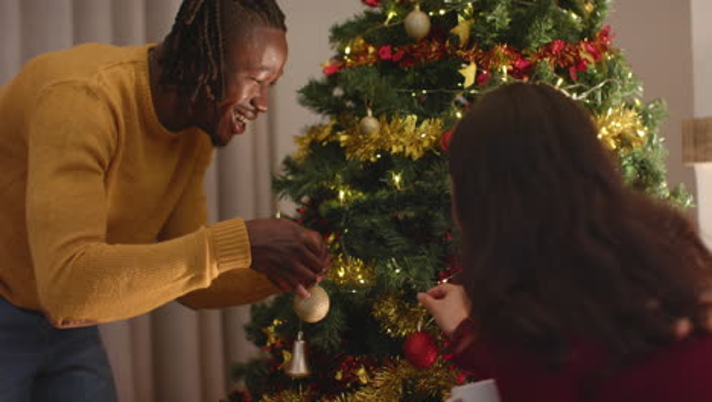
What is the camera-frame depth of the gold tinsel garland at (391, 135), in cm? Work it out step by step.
Edge pixels: (337, 139), (443, 133)
True size parallel to the image plane ≈ 21.3 cm
Size in pixels = √((443 - 337)² + (139 - 133)²) = 106 px
Focal length ≈ 730 px
Distance = focal length · true size / size in pixels = 730 · 21.3 / 106 = 146.7 cm
